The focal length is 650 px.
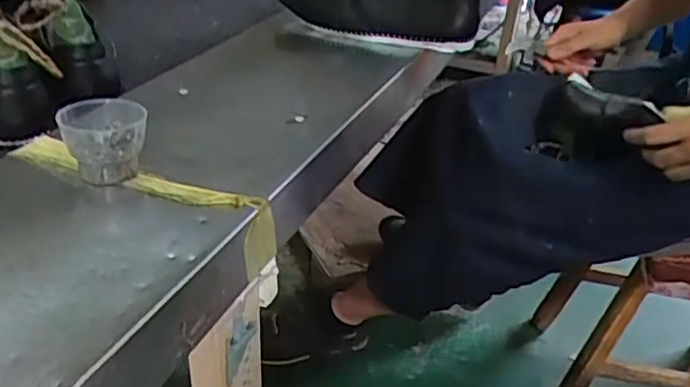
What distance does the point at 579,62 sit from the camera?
1.099 meters

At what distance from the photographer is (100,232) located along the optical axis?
0.453 metres

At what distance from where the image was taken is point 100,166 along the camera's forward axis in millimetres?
490

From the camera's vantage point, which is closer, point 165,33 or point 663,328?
point 165,33

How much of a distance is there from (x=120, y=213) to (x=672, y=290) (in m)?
0.811

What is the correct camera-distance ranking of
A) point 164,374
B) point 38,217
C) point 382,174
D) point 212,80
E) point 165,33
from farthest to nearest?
point 382,174
point 165,33
point 212,80
point 38,217
point 164,374

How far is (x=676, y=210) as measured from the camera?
86.2 centimetres

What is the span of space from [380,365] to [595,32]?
0.726 m

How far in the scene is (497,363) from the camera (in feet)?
4.333

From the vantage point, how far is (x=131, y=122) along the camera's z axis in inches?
20.06

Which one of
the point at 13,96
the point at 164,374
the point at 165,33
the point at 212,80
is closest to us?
the point at 164,374

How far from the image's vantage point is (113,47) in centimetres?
80.0

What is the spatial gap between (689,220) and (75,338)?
796mm

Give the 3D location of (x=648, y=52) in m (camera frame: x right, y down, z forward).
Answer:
(0.699, -0.324, 1.498)

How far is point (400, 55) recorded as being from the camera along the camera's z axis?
2.736ft

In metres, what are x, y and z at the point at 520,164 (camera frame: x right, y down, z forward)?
(0.249, -0.041, 0.926)

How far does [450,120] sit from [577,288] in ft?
1.825

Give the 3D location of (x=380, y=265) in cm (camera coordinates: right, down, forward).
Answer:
(5.6, 11.4, 103.2)

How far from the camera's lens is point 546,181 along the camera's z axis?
0.892 meters

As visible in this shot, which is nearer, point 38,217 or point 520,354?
point 38,217

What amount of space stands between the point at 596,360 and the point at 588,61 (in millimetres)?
498

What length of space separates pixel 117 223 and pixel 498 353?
41.07 inches

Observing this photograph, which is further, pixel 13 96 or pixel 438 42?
pixel 438 42
